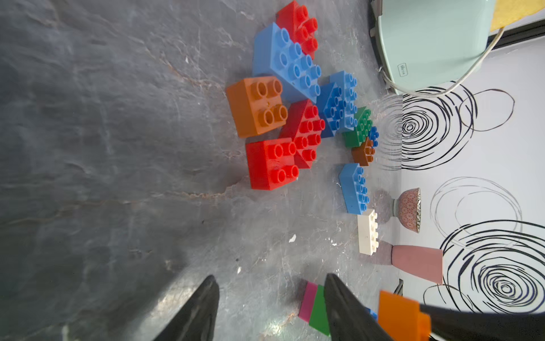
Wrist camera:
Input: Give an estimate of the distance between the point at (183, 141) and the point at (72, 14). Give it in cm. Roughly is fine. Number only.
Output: 6
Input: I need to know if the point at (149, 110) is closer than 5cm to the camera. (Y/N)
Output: N
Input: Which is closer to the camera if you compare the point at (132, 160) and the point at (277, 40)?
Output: point at (132, 160)
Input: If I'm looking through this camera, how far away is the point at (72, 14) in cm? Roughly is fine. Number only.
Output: 7
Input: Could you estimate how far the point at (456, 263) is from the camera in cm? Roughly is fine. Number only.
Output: 58
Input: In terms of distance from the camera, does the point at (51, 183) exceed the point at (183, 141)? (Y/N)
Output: N
